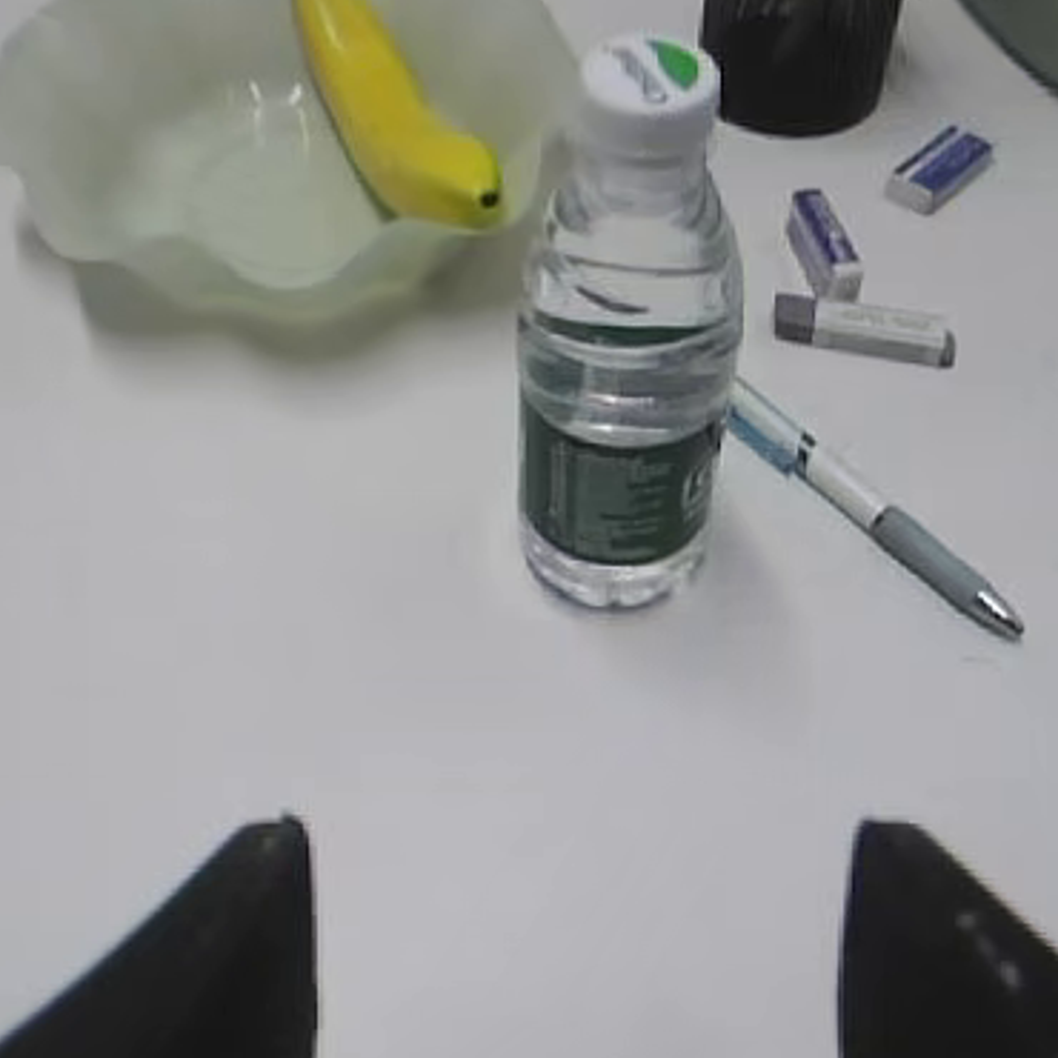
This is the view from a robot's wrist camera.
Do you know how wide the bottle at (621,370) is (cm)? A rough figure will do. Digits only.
5
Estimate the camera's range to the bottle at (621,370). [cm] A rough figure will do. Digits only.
34
